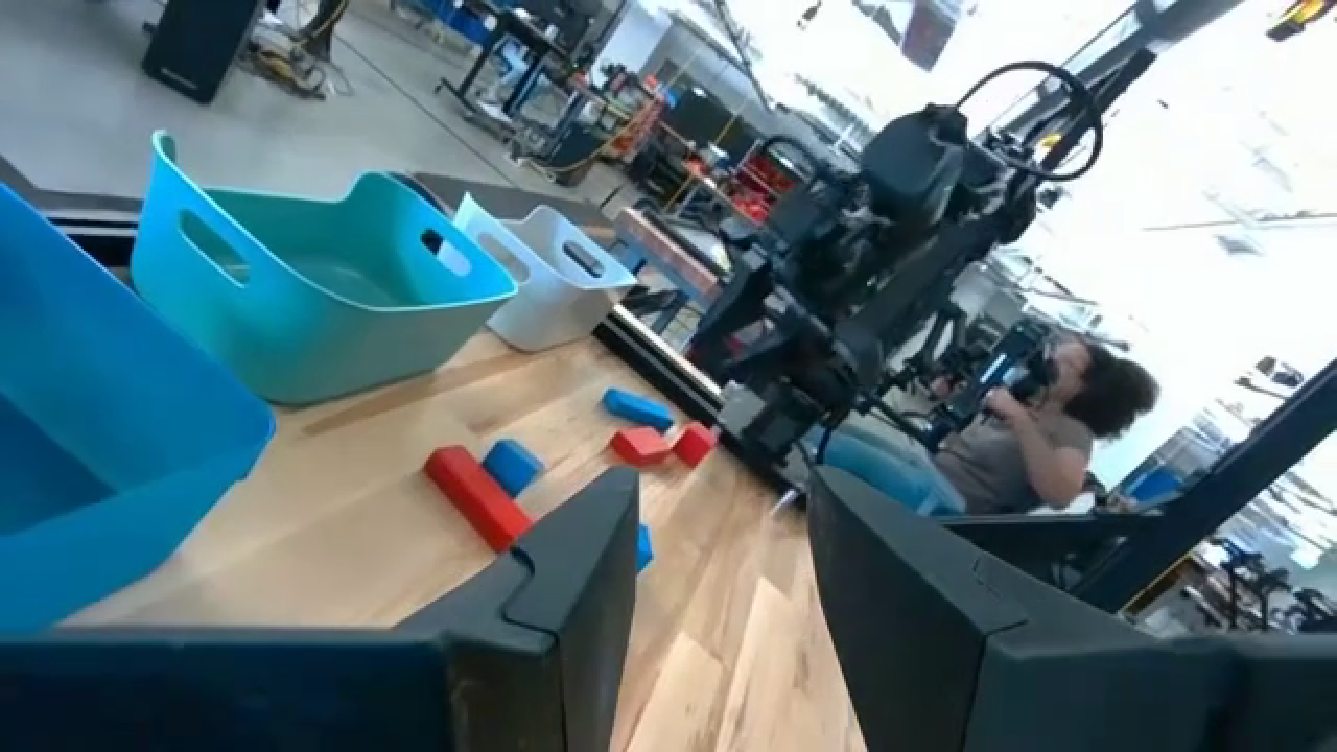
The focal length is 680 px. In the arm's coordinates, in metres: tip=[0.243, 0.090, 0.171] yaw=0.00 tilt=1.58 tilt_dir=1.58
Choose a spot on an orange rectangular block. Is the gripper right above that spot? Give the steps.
Orange rectangular block: pixel (452, 468)
Spot straight below the gripper: below the image
Gap right in the image: about -0.040 m
Gap up in the image: about 0.243 m
Image right, in the arm's axes = (cos(yaw), sin(yaw)) = (cos(0.00), sin(0.00)) = (1.000, 0.000)
Image up, in the arm's axes = (-sin(yaw), cos(yaw)) = (0.000, 1.000)
Move = gap right * image right + gap up * image up = -0.040 * (1.000, 0.000) + 0.243 * (0.000, 1.000) = (-0.040, 0.243) m
Target = tip + move = (0.243, 0.090) + (-0.040, 0.243) = (0.203, 0.333) m
Length of the move = sqrt((-0.040)^2 + 0.243^2) = 0.246 m
Lined up (within 0.02 m)? 0.246 >= 0.02, so no
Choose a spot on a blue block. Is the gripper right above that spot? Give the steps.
Blue block: pixel (512, 466)
Spot straight below the gripper: below the image
Gap right in the image: about -0.011 m
Gap up in the image: about 0.273 m
Image right, in the arm's axes = (cos(yaw), sin(yaw)) = (cos(0.00), sin(0.00)) = (1.000, 0.000)
Image up, in the arm's axes = (-sin(yaw), cos(yaw)) = (0.000, 1.000)
Move = gap right * image right + gap up * image up = -0.011 * (1.000, 0.000) + 0.273 * (0.000, 1.000) = (-0.011, 0.273) m
Target = tip + move = (0.243, 0.090) + (-0.011, 0.273) = (0.232, 0.363) m
Length of the move = sqrt((-0.011)^2 + 0.273^2) = 0.273 m
Lined up (within 0.02 m)? 0.273 >= 0.02, so no
